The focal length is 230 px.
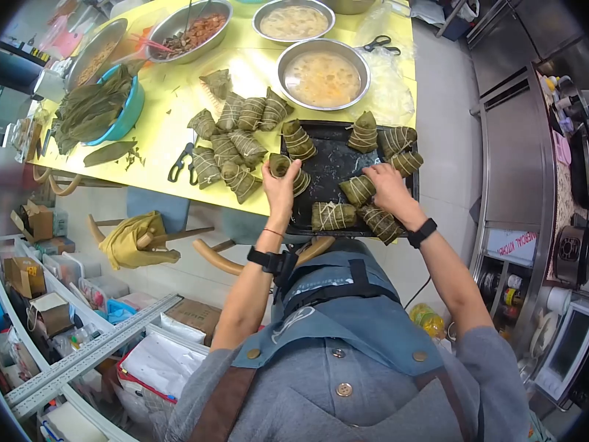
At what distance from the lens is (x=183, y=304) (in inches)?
51.81

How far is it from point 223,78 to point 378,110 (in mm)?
426

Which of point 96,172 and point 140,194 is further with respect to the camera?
point 140,194

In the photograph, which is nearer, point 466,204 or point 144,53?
point 144,53

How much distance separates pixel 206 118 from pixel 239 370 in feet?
1.811

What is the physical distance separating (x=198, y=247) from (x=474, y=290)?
27.47 inches

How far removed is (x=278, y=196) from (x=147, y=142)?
1.704 ft

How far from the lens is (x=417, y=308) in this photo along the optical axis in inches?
49.06

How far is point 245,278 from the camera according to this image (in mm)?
359

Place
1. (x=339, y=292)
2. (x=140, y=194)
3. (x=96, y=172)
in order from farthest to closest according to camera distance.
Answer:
(x=140, y=194) → (x=96, y=172) → (x=339, y=292)

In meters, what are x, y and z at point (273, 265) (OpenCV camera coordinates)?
(-0.037, 0.078, 0.390)

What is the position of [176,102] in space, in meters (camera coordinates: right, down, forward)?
(-0.372, -0.375, 0.570)

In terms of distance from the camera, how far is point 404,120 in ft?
1.547

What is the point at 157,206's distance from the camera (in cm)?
89.4

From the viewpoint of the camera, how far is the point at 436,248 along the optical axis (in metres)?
0.316

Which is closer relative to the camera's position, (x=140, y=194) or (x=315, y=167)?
(x=315, y=167)

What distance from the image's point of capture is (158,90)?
0.572 metres

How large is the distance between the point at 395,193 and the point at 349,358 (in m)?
0.302

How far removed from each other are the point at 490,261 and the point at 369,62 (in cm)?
130.5

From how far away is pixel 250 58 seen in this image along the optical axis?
54.4 centimetres

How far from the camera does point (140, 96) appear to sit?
0.526 m

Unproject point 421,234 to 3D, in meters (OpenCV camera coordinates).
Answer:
(0.216, 0.023, 0.340)

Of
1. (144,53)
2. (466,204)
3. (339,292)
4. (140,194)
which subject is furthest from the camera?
(466,204)
